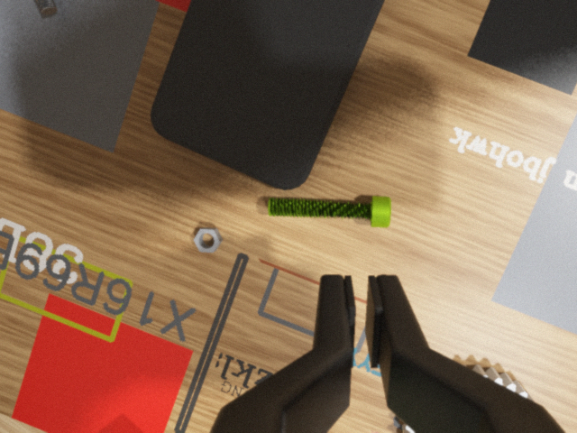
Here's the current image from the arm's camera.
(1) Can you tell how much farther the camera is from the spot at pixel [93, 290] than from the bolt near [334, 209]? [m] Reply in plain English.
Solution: Relative to the camera, the spot at pixel [93, 290] is deeper than the bolt near [334, 209] by 0.028 m.
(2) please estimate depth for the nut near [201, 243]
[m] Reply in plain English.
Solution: The camera is separated from the nut near [201, 243] by 0.192 m.
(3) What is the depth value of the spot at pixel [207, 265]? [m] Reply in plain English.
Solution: The distance from the camera to the spot at pixel [207, 265] comes out to 0.196 m.
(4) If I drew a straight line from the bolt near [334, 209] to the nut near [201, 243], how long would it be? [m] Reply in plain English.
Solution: The bolt near [334, 209] and the nut near [201, 243] are 0.058 m apart.
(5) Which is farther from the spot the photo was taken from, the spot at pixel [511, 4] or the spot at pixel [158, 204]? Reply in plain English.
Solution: Between the spot at pixel [511, 4] and the spot at pixel [158, 204], the object deeper in the scene is the spot at pixel [158, 204].
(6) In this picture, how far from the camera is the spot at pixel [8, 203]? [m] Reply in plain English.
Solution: From the viewpoint of this photo, the spot at pixel [8, 203] is 0.205 m away.
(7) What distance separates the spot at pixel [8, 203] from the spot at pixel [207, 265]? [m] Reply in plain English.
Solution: Taking depth into account, the spot at pixel [8, 203] and the spot at pixel [207, 265] are 0.091 m apart.
